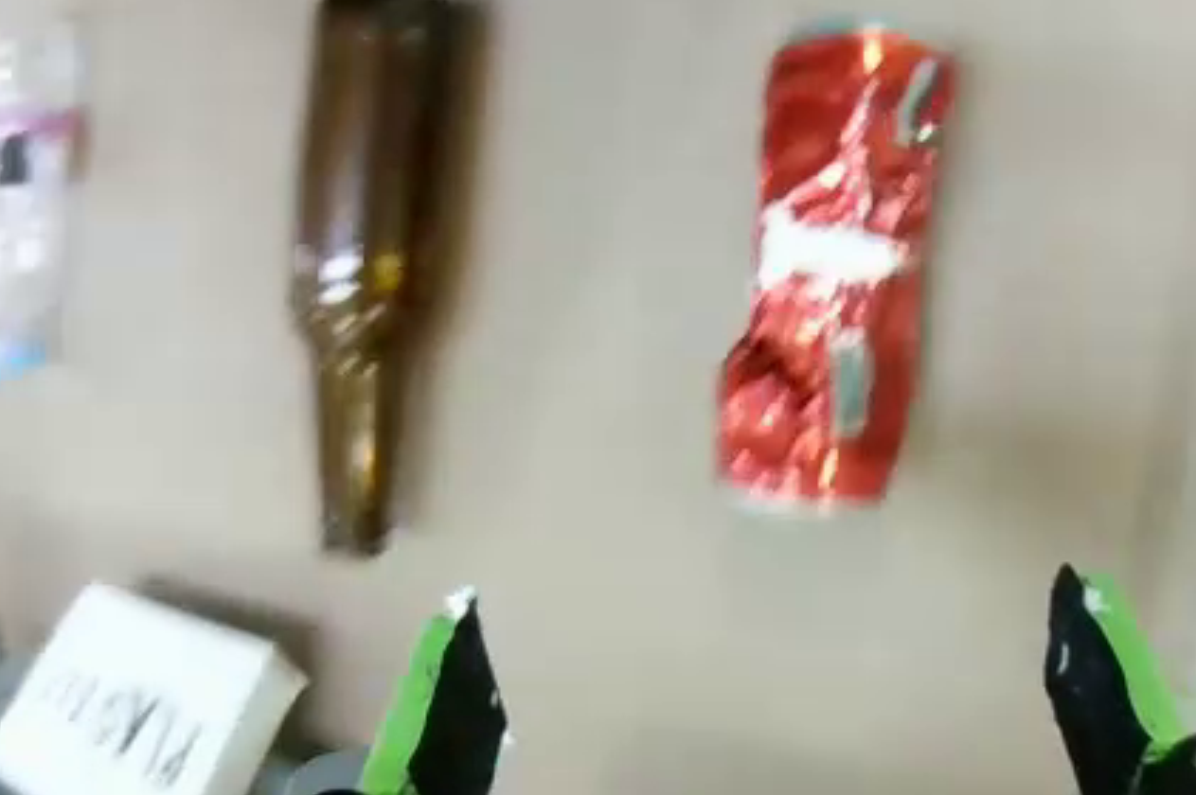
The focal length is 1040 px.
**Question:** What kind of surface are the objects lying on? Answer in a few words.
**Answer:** A plain beige surface

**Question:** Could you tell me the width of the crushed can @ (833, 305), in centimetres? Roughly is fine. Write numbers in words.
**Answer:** five centimetres

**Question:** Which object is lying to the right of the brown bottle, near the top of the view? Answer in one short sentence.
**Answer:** A red can is lying to the right of the brown bottle.

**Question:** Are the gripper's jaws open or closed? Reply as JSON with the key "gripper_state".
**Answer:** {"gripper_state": "open"}

